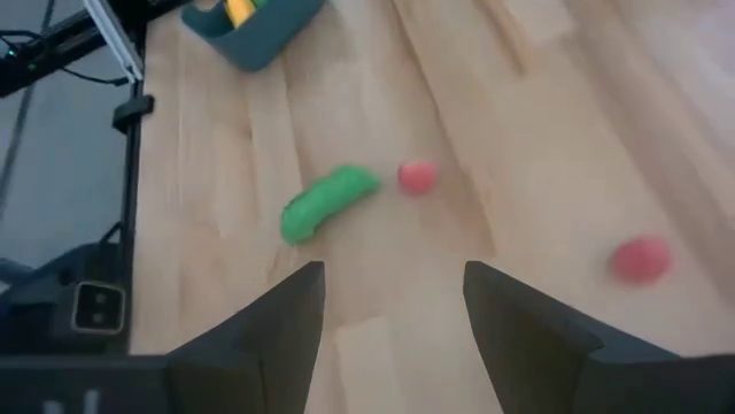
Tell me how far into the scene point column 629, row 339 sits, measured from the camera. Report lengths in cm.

6.2 cm.

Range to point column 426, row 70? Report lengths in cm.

34.8 cm.

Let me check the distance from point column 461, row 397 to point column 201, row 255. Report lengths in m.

0.256 m.

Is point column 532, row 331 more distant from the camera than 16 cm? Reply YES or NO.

NO.

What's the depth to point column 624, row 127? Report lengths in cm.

27.3 cm.

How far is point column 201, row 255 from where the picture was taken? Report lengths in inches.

13.9 in.

